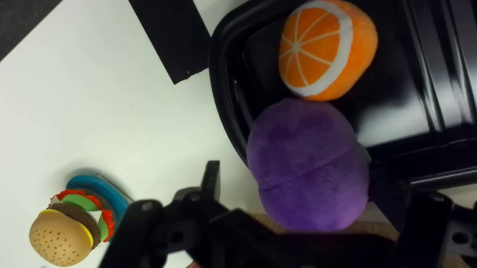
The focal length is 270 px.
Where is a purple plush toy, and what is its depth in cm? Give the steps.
Position in the image: (307, 163)
Opposite edges: (248, 164), (369, 164)
Size in the image = 369 − 248 = 121 px
Real size ≈ 6.9 cm
Distance from the camera = focal length × real size / size in the image = 270 × 6.9 / 121 = 15.4 cm
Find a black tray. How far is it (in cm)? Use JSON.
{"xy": [219, 80], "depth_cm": 18.4}
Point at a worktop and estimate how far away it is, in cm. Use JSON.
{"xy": [123, 123], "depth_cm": 27.0}
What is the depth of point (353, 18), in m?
0.135
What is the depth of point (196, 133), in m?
0.248
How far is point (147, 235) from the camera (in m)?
0.092
